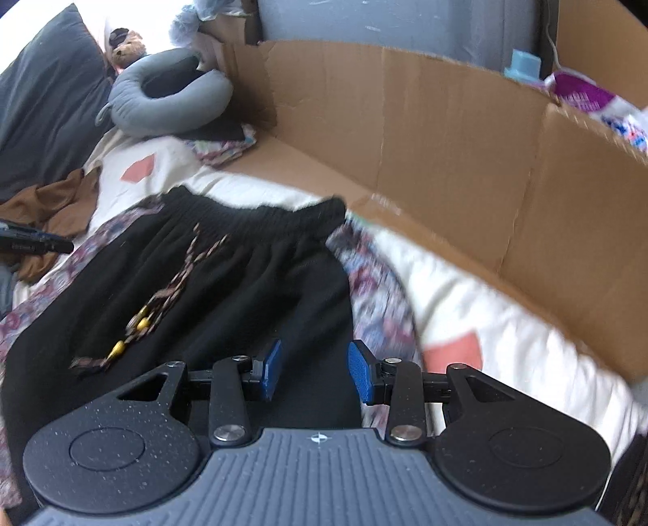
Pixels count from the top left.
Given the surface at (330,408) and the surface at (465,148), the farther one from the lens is the surface at (465,148).
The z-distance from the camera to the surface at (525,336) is 24.1 centimeters.
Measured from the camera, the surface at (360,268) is 29.5 centimeters away.
